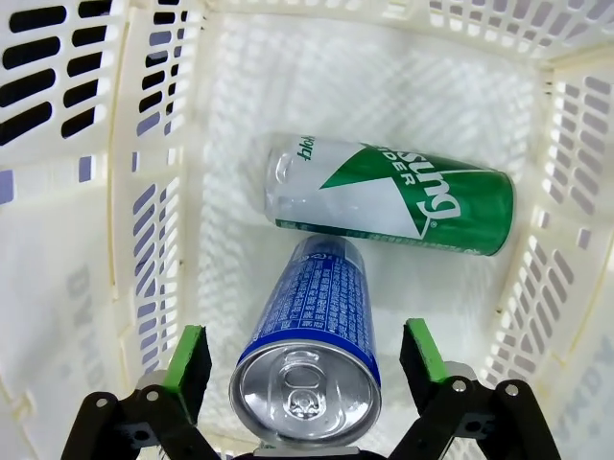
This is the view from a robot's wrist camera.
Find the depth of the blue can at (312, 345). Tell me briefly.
Looking through the camera, the blue can at (312, 345) is about 11 cm away.
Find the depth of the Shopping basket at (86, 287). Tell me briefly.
Looking through the camera, the Shopping basket at (86, 287) is about 12 cm away.
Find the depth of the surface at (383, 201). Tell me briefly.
Looking through the camera, the surface at (383, 201) is about 17 cm away.
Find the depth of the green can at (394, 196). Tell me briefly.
Looking through the camera, the green can at (394, 196) is about 17 cm away.
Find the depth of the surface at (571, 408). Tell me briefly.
Looking through the camera, the surface at (571, 408) is about 12 cm away.
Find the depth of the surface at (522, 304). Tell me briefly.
Looking through the camera, the surface at (522, 304) is about 20 cm away.
